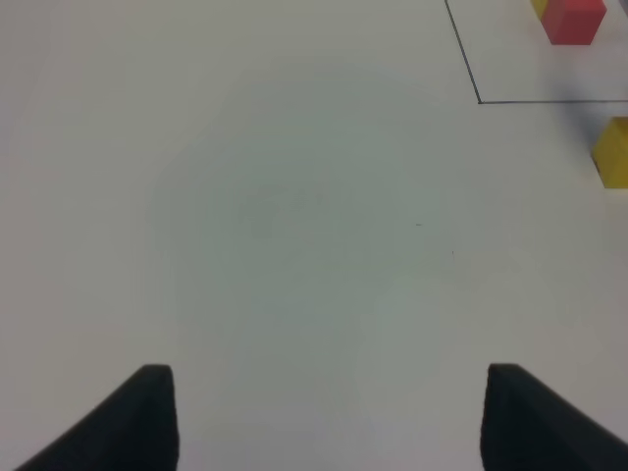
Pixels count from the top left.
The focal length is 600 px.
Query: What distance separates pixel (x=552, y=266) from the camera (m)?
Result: Approximately 0.415 metres
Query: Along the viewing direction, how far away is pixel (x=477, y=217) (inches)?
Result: Approximately 17.3 inches
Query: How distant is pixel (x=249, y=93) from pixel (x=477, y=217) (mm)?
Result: Approximately 216 millimetres
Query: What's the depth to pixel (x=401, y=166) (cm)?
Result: Approximately 46.5 centimetres
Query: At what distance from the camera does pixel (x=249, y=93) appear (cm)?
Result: Approximately 50.8 centimetres
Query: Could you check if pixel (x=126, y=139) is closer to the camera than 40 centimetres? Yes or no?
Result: No
